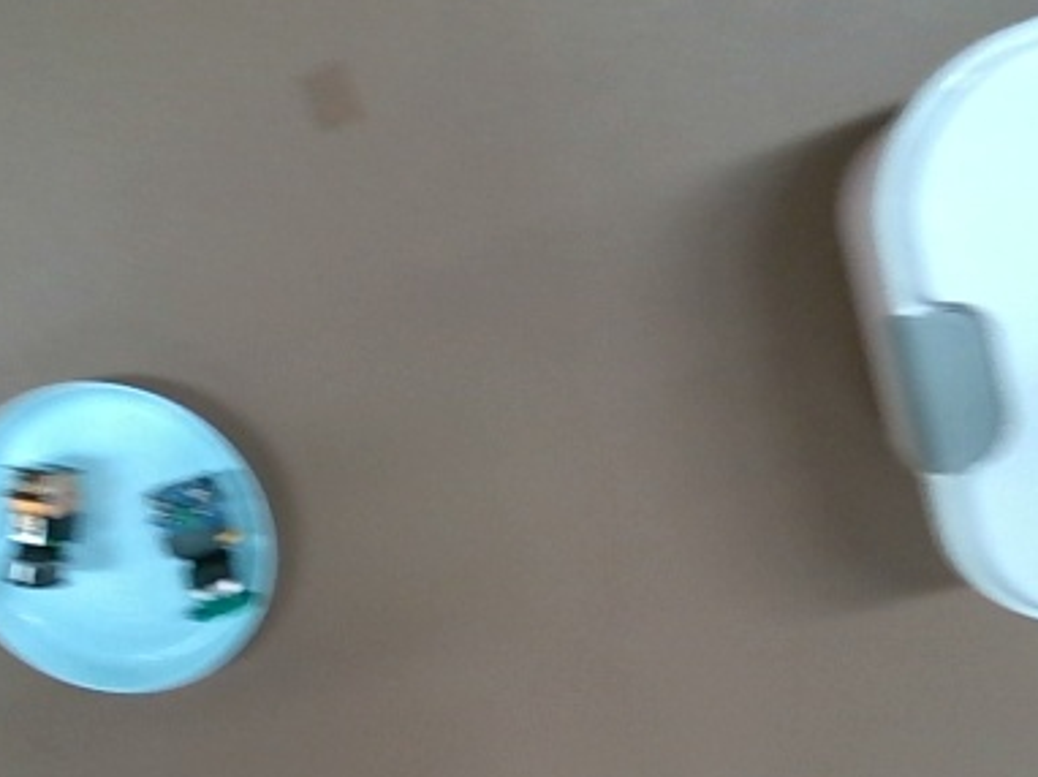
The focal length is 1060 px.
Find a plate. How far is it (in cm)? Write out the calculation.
Location: (107, 639)
Endpoints: (111, 384), (111, 691)
Size in pixels = 691 - 384 = 307 px
Real size ≈ 18.2 cm
Depth = focal length × real size / size in pixels = 1060 × 18.2 / 307 = 62.8 cm
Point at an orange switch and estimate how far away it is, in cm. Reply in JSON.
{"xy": [39, 522], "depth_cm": 58.1}
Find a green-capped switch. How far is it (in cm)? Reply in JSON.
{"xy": [205, 541], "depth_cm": 57.4}
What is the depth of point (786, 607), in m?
0.59
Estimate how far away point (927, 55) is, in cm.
50.2
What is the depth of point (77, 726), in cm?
64.6
